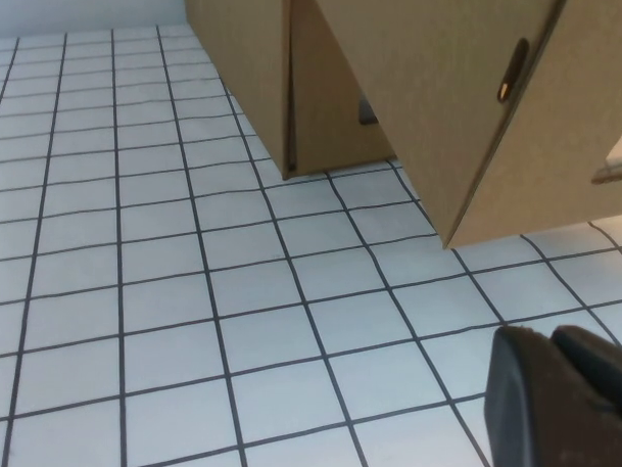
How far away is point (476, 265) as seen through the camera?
0.33 metres

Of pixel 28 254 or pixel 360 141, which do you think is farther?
pixel 360 141

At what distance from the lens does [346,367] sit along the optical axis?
0.906 feet

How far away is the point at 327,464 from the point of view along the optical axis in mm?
237

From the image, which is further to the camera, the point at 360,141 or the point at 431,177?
the point at 360,141

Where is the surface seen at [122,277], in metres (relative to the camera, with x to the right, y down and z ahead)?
(-0.098, 0.023, 0.324)

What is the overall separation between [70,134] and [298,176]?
172 millimetres

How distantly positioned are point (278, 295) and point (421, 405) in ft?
0.30

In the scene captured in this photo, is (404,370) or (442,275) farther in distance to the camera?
(442,275)

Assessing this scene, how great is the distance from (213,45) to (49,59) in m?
0.15

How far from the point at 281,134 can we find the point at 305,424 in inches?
7.64

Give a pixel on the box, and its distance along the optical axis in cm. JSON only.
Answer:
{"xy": [440, 91], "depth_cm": 20.6}

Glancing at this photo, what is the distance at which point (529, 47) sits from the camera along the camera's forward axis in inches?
6.38

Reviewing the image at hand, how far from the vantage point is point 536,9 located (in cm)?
15.6

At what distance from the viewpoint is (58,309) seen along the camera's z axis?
305mm

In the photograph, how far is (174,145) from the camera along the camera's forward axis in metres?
0.44

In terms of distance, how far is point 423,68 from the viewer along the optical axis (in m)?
0.21

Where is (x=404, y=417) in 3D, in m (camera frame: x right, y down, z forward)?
(0.039, 0.076, 0.255)
